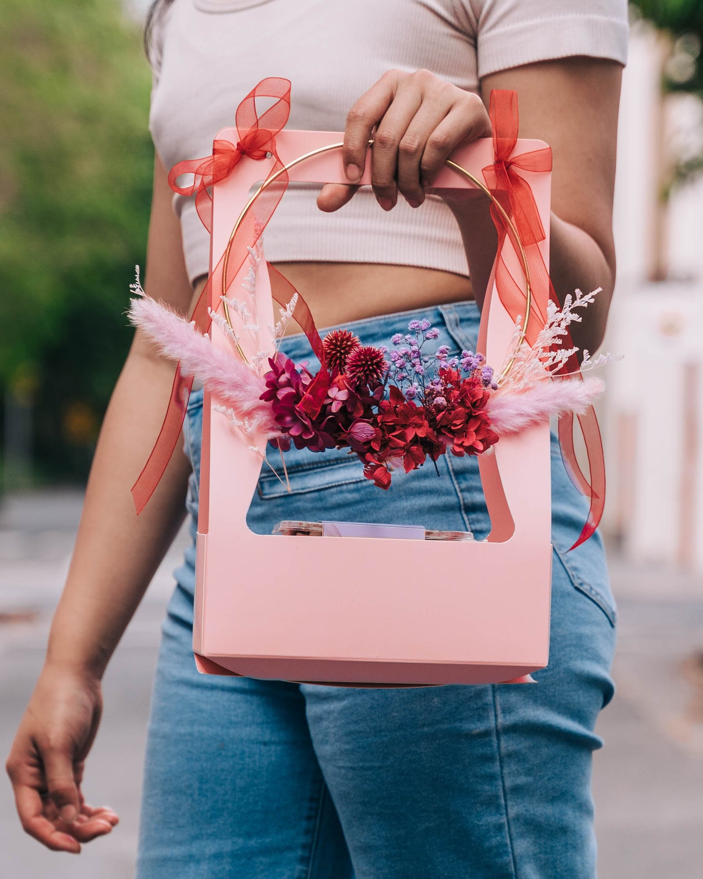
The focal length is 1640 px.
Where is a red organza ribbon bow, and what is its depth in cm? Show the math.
Position in the image: (539, 283)
Edges: (494, 93), (592, 532)
Size in the image = sqrt((592 - 494)^2 + (532 - 93)^2) = 450 px
True size ≈ 26.5 cm
Distance = focal length * true size / size in the image = 1640 * 26.5 / 450 = 96.6 cm
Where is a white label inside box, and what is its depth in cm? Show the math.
Position in the image: (373, 530)
Edges: (322, 528), (423, 532)
Size in the image = sqrt((423 - 322)^2 + (532 - 528)^2) = 101 px
True size ≈ 5.8 cm
Distance = focal length * true size / size in the image = 1640 * 5.8 / 101 = 94.2 cm
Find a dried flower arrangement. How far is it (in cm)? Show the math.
Position in the image: (375, 386)
Edges: (133, 323), (589, 403)
Size in the image = sqrt((589 - 133)^2 + (403 - 323)^2) = 463 px
True size ≈ 26.4 cm
Distance = focal length * true size / size in the image = 1640 * 26.4 / 463 = 93.5 cm
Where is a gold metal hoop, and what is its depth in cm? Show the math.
Position in the image: (449, 164)
Edges: (243, 209), (526, 259)
Size in the image = sqrt((526 - 243)^2 + (259 - 209)^2) = 287 px
True size ≈ 16.6 cm
Distance = focal length * true size / size in the image = 1640 * 16.6 / 287 = 94.9 cm
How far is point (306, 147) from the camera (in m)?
0.97
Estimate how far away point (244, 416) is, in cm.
94.0
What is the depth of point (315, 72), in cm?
111.2
